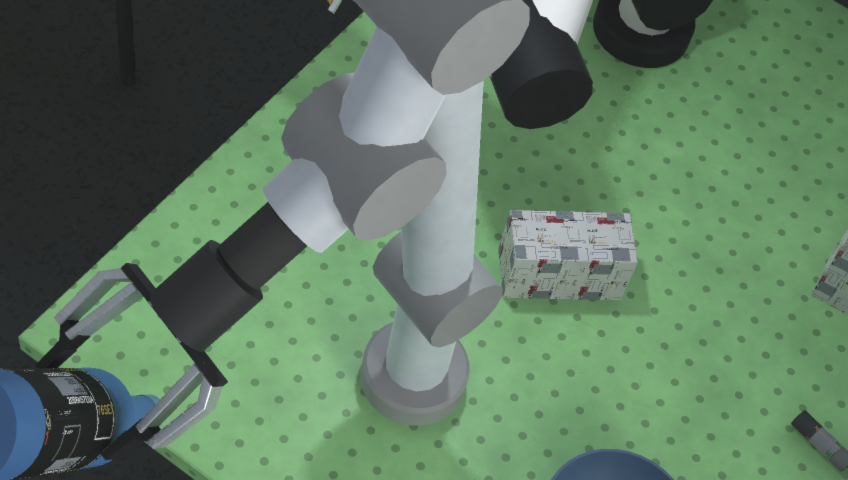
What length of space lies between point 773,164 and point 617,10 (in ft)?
0.865

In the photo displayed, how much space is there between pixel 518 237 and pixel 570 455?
0.230m

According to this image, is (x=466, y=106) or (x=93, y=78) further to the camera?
(x=93, y=78)

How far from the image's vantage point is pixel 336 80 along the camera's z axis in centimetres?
106.0

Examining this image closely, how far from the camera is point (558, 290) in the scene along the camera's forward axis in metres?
1.592

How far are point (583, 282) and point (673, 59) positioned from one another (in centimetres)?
36.8

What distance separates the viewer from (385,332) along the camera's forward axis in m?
1.518

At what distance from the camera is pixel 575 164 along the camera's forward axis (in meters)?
1.711

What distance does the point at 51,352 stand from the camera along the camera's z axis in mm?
1108

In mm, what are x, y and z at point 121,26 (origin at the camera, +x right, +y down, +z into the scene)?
(-511, -361, 2523)

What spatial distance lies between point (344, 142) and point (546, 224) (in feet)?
1.832

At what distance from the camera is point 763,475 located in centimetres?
152.1

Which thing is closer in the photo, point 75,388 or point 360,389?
point 75,388

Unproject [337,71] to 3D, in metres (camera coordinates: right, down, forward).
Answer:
(-0.101, -0.197, 1.742)

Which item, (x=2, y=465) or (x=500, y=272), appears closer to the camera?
(x=2, y=465)

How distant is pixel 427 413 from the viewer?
1479 millimetres

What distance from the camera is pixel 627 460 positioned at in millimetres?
1463

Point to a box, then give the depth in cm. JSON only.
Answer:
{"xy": [566, 255], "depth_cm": 154.5}
